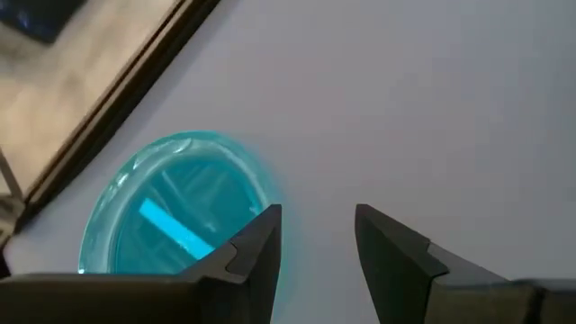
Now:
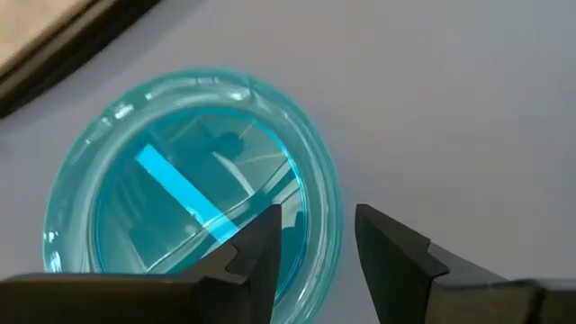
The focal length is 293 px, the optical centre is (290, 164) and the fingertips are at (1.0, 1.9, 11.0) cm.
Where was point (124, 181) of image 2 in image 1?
[133, 232]
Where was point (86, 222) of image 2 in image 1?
[106, 264]
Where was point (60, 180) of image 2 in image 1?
[87, 233]
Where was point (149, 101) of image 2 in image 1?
[136, 169]
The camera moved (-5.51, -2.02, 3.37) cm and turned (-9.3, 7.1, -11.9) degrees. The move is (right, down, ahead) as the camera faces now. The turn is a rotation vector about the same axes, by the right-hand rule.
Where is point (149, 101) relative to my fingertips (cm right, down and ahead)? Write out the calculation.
Same point in image 1: (136, 169)
Lens distortion: small
With the camera's turn undone = (136, 169) rotated by (9.3, -7.1, 11.9) degrees = (90, 81)
Shift in x = 90 − 149 = -59 px
Pixels from centre = 90 − 290 = -200 px
Depth = (focal length × move right − pixels from centre × move ahead) / shift = (293 × (-5.51) − (-200) × 3.37) / (-59) = (-1614.43 − (-674)) / (-59) = -940.43 / (-59) = 15.9 cm
Right of the camera = (x − centre x) × depth / focal length = (149 − 290) × 15.9 / 293 = -7.7 cm
Down from the camera = (y − centre y) × depth / focal length = (101 − 164) × 15.9 / 293 = -3.4 cm
From the fingertips = (right, down, depth) − fingertips = (-7.7, -3.4, 15.9) − (1.0, 1.9, 11.0) = (-8.7, -5.3, 4.9) cm
If I closed now, would that point be between the fingertips? no
